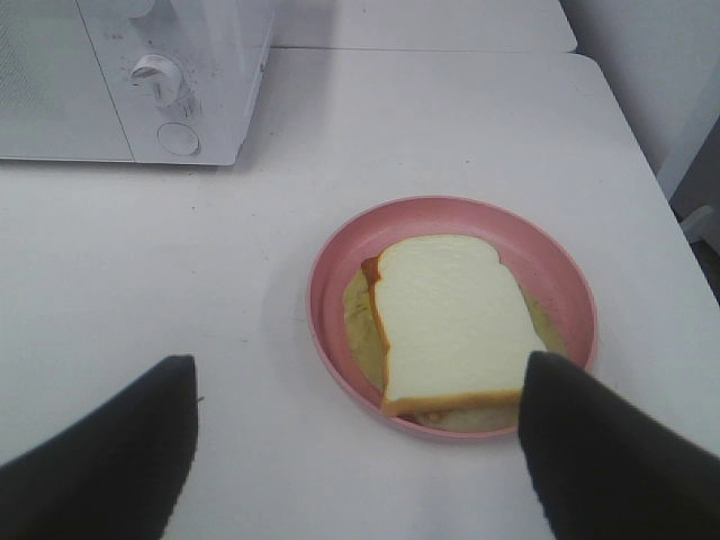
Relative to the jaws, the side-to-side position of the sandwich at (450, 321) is 6.4 cm right.
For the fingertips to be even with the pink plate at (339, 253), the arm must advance 31.3 cm.
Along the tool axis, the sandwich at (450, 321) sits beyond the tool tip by 22.4 cm.
